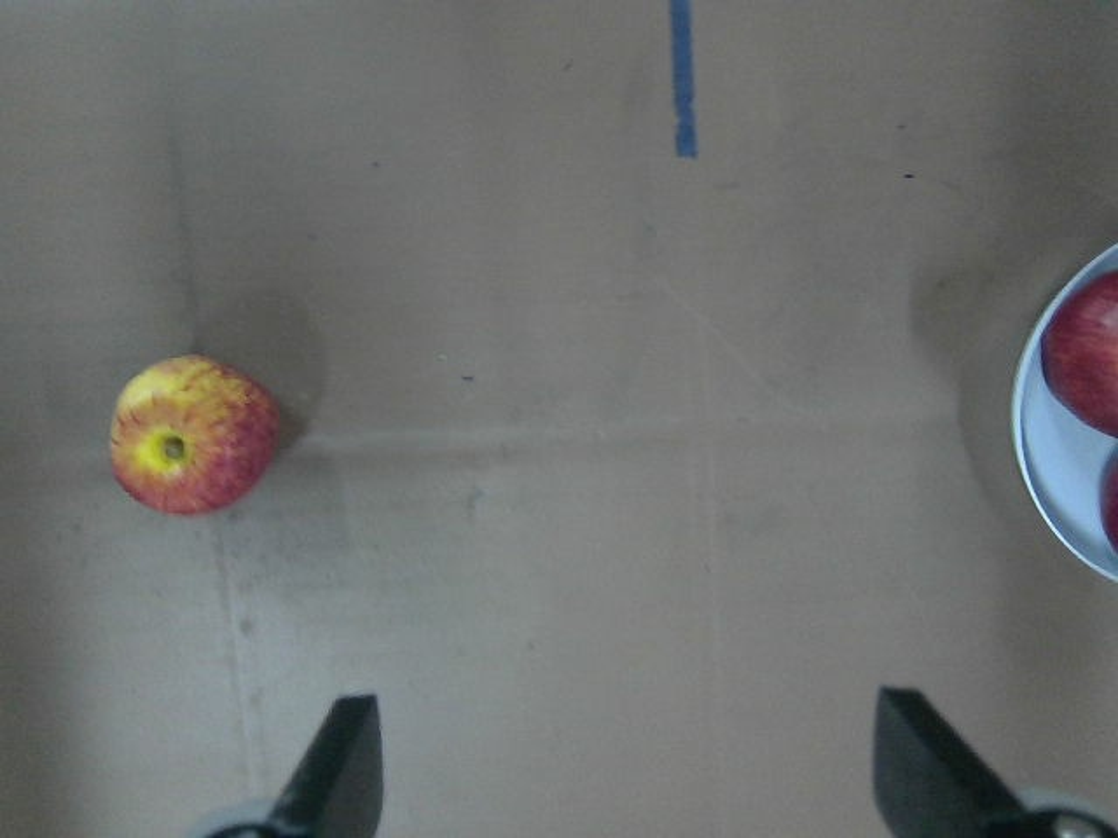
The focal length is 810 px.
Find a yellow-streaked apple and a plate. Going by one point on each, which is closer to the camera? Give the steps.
Yellow-streaked apple: at (196, 426), depth ≈ 34.8 cm
Plate: at (1066, 454), depth ≈ 40.5 cm
Compare the depths: 34.8 < 40.5
Closer: yellow-streaked apple
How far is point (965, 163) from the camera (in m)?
0.394
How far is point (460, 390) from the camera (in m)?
0.410
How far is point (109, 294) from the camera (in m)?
0.404
